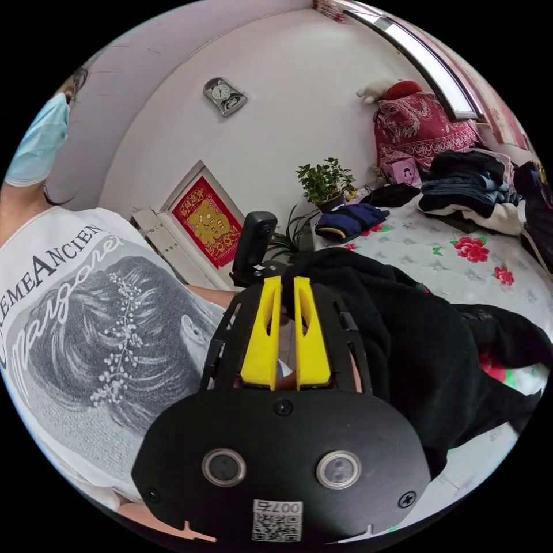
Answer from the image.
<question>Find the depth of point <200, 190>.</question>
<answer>Around 173 centimetres.</answer>
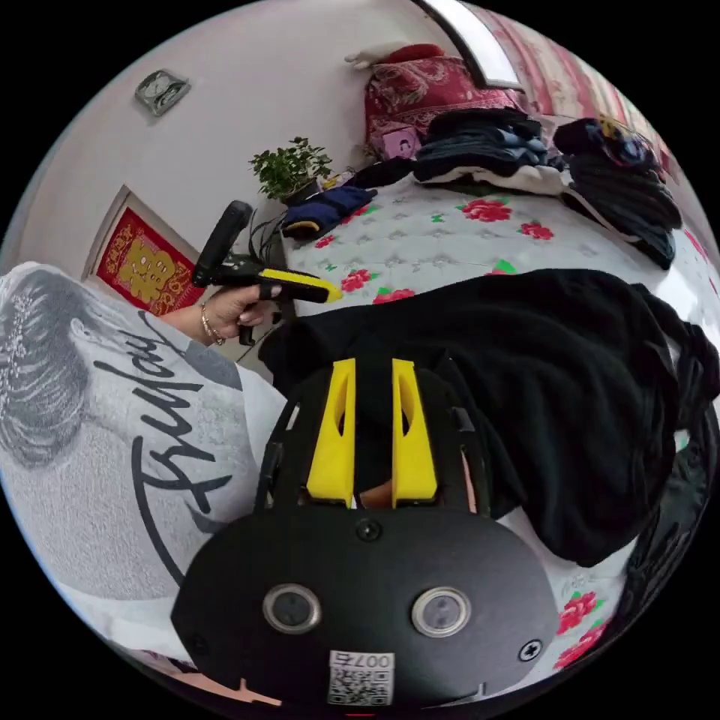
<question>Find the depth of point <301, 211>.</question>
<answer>Around 72 centimetres.</answer>
